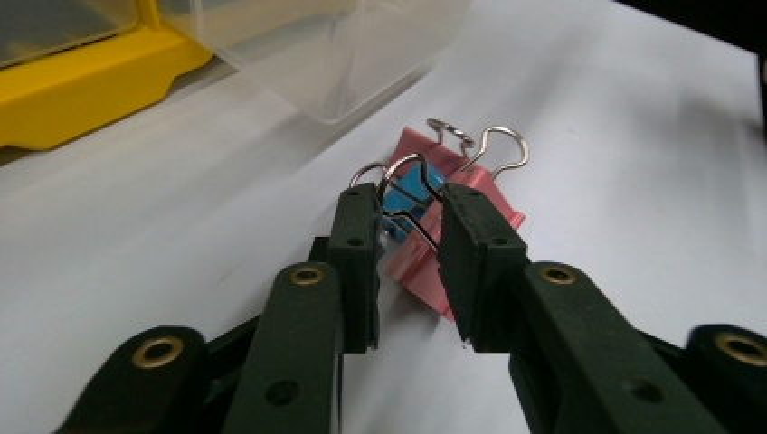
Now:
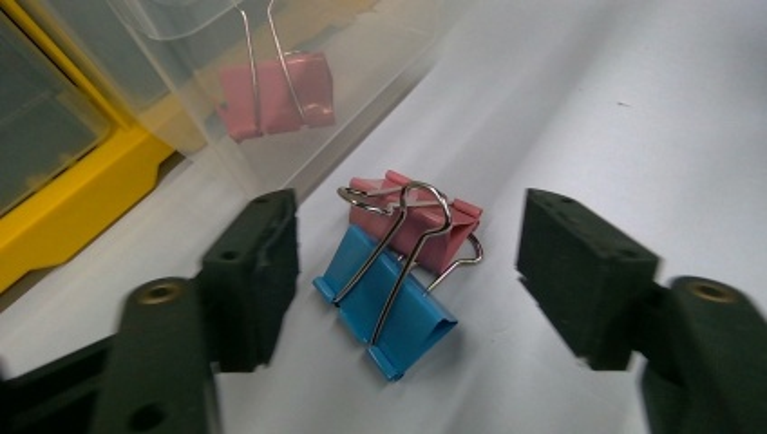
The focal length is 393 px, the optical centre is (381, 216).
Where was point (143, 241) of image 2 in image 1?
[155, 147]
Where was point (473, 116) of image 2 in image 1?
[470, 113]
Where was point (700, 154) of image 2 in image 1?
[621, 173]
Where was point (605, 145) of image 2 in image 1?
[565, 154]
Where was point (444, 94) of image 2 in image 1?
[446, 91]
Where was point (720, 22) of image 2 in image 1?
[620, 97]
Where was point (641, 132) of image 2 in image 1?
[586, 152]
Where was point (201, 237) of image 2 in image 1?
[228, 156]
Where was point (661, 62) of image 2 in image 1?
[591, 111]
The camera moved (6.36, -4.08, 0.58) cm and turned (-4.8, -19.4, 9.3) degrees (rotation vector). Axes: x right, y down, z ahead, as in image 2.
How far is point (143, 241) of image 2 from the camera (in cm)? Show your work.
Same point in image 1: (155, 147)
Lens distortion: small
With the camera's turn undone = (155, 147) rotated by (4.8, 19.4, -9.3) degrees = (297, 147)
Parallax in x = 297 - 143 = 154 px
Pixels from centre = 297 - 381 = -84 px
Depth = (focal length · move right - pixels from centre · move ahead) / parallax = (393 · 6.36 - (-84) · 0.58) / 154 = (2499.48 - (-48.72)) / 154 = 2548.2 / 154 = 16.5 cm
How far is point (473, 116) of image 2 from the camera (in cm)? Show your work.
Same point in image 1: (470, 113)
Lens distortion: small
With the camera's turn undone = (470, 113) rotated by (4.8, 19.4, -9.3) degrees = (607, 31)
Parallax in x = 607 - 473 = 134 px
Pixels from centre = 607 - 381 = 226 px
Depth = (focal length · move right - pixels from centre · move ahead) / parallax = (393 · 6.36 - 226 · 0.58) / 134 = (2499.48 - 131.08) / 134 = 2368.4 / 134 = 17.7 cm
